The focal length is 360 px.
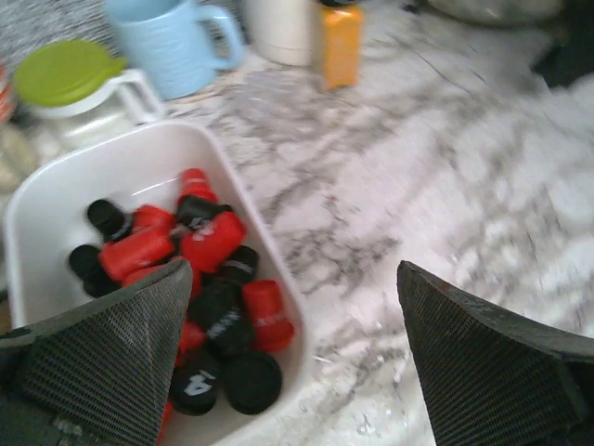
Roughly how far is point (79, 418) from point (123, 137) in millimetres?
263

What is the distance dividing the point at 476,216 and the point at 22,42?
0.50m

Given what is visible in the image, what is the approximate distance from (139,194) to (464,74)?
371 millimetres

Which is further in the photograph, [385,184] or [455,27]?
[455,27]

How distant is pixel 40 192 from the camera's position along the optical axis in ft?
0.92

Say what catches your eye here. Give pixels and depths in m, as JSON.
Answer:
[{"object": "blue mug", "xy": [172, 42], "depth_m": 0.347}, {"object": "amber bottle", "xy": [342, 42], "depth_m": 0.352}, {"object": "green-lidded cup", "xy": [65, 75], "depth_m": 0.312}]

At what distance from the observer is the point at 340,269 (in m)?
0.30

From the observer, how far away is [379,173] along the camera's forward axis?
0.34 meters

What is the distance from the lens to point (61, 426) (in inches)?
2.85

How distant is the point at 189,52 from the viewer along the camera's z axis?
0.36 m

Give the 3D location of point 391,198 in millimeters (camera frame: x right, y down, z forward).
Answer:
(85, -23, 329)

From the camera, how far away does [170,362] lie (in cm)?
12.7

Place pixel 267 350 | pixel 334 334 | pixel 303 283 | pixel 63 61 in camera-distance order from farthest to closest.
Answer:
pixel 63 61 → pixel 303 283 → pixel 334 334 → pixel 267 350

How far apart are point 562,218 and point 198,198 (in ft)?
1.01

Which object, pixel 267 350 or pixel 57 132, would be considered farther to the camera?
pixel 57 132

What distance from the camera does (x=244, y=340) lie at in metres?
0.22

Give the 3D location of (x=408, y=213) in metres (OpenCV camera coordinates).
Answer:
(0.099, -0.010, 0.320)

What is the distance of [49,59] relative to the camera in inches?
12.71
